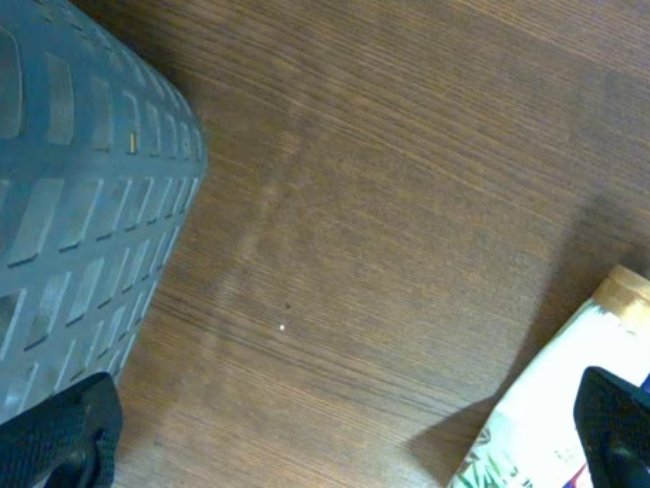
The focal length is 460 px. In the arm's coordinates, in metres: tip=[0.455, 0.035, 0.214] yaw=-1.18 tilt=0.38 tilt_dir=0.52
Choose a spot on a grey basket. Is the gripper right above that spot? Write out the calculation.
Grey basket: pixel (51, 167)
Spot straight below the gripper: (368, 257)
Gap right in the picture ≈ -0.083 m
Gap up in the picture ≈ 0.048 m
Picture right, in the arm's axes = (cos(yaw), sin(yaw)) = (cos(-1.18), sin(-1.18)) = (0.381, -0.925)
Picture up, in the arm's axes = (-sin(yaw), cos(yaw)) = (0.925, 0.381)
Move = gap right · picture right + gap up · picture up = -0.083 · (0.381, -0.925) + 0.048 · (0.925, 0.381) = (0.013, 0.095) m
New position = tip + move = (0.455, 0.035) + (0.013, 0.095) = (0.468, 0.130) m
Length of the move = √(0.013² + 0.095²) = 0.096 m
Lined up (within 0.02 m)? 0.096 ≥ 0.02, so no
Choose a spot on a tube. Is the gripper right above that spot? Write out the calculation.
Tube: pixel (616, 333)
Spot straight below the gripper: (368, 257)
Gap right in the picture ≈ 0.148 m
Gap up in the picture ≈ -0.038 m
Picture right, in the arm's axes = (cos(yaw), sin(yaw)) = (cos(-1.18), sin(-1.18)) = (0.381, -0.925)
Picture up, in the arm's axes = (-sin(yaw), cos(yaw)) = (0.925, 0.381)
Move = gap right · picture right + gap up · picture up = 0.148 · (0.381, -0.925) + (-0.038) · (0.925, 0.381) = (0.021, -0.151) m
New position = tip + move = (0.455, 0.035) + (0.021, -0.151) = (0.476, -0.116) m
Length of the move = √(0.021² + (-0.151)²) = 0.152 m
Lined up (within 0.02 m)? 0.152 ≥ 0.02, so no
